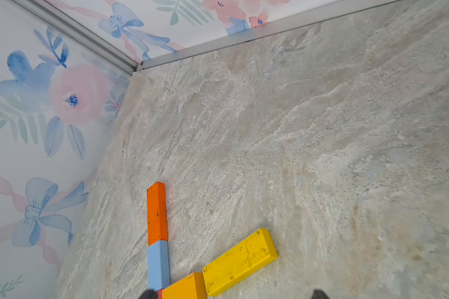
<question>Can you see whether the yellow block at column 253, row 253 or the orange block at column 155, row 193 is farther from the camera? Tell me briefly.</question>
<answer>The orange block is deeper.</answer>
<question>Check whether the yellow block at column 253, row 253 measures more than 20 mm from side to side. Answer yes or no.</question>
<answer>yes</answer>
